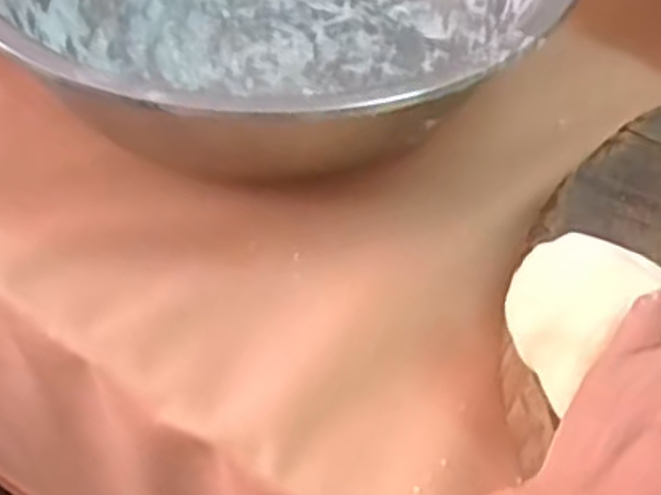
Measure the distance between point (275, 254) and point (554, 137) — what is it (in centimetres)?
18.7

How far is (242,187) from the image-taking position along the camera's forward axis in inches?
19.31

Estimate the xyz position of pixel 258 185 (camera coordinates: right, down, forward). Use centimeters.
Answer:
(-3.9, -3.4, 48.9)

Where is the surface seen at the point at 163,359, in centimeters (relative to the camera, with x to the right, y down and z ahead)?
(-7.8, 5.2, 41.9)

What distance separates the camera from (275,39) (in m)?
0.579

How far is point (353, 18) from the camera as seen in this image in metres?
0.597

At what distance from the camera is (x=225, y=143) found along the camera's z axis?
44.5 cm

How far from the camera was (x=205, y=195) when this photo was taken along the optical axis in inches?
19.19

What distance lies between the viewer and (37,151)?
1.682 ft

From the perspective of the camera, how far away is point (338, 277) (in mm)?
451

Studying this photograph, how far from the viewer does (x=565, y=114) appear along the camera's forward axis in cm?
54.0

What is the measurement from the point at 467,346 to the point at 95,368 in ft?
0.575

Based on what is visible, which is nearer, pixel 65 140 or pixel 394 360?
pixel 394 360

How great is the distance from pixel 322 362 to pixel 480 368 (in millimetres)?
73

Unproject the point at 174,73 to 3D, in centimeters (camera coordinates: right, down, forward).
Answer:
(-9.6, -10.8, 55.2)

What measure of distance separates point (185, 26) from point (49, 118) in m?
0.111

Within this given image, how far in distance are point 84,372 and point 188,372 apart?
5.3cm

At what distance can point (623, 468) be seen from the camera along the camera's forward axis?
29.6 cm

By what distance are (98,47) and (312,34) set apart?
0.136m
